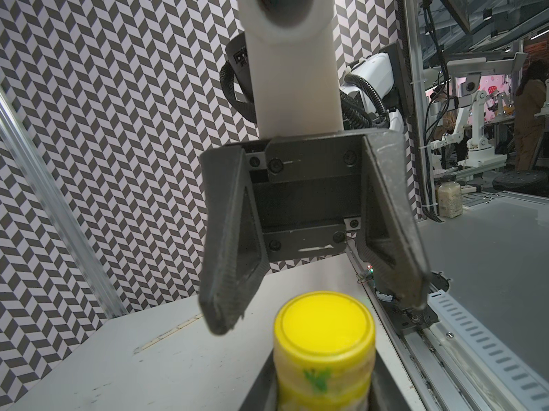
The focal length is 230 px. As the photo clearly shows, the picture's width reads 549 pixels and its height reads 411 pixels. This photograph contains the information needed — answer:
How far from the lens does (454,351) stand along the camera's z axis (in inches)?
10.06

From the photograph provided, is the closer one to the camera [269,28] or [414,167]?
[269,28]

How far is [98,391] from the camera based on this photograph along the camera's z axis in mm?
448

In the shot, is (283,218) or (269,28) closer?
(269,28)

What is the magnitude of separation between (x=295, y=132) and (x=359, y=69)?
0.32 metres

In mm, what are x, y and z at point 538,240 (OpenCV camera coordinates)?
(526, 63, 375)

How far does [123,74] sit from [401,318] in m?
0.79

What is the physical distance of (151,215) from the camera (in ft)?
2.34

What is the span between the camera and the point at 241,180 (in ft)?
0.36

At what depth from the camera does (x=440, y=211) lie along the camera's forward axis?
593mm

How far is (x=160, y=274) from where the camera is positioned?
2.438 ft

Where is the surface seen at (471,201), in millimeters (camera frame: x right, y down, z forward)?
(630, -15, 646)

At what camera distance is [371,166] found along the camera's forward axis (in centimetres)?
9.8

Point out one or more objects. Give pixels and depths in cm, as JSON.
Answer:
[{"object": "yellow lid", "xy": [323, 325], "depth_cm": 6.8}, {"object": "paint jar", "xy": [322, 384], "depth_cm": 5.8}]

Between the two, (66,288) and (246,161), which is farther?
(66,288)

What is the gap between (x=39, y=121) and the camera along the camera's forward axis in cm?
67.1

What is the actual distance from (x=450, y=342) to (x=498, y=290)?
0.448 feet

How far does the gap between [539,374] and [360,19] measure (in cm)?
73.1
